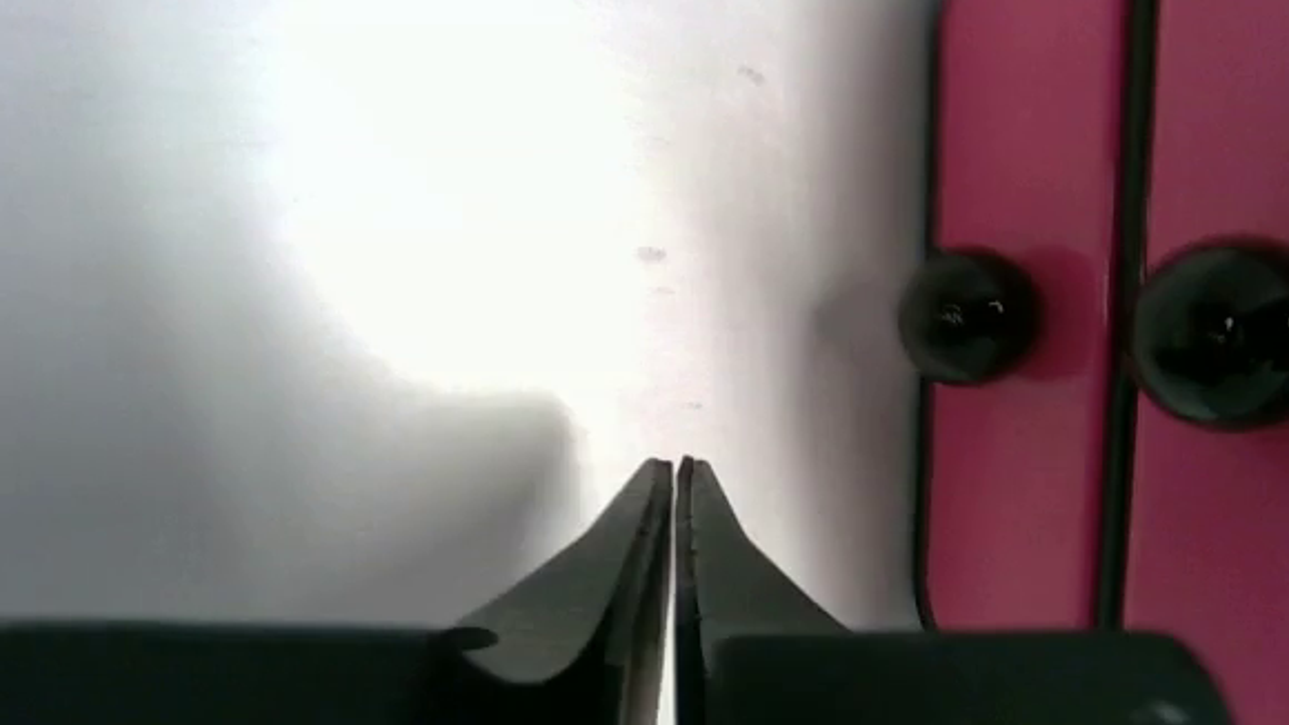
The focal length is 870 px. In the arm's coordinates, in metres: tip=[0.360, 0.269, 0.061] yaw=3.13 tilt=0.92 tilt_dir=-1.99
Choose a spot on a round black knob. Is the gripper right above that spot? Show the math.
Round black knob: pixel (1241, 321)
Where the gripper would land: (583, 447)
Gap right in the picture ≈ 0.066 m
Gap up in the picture ≈ 0.029 m
Picture right, in the arm's axes = (cos(yaw), sin(yaw)) = (cos(3.13), sin(3.13)) = (-1.000, 0.012)
Picture up, in the arm's axes = (-sin(yaw), cos(yaw)) = (-0.012, -1.000)
Move = gap right · picture right + gap up · picture up = 0.066 · (-1.000, 0.012) + 0.029 · (-0.012, -1.000) = (-0.066, -0.028) m
New position = tip + move = (0.360, 0.269) + (-0.066, -0.028) = (0.294, 0.241) m
Distance to move = √((-0.066)² + (-0.028)²) = 0.072 m
Lined up (within 0.02 m)? 0.072 ≥ 0.02, so no
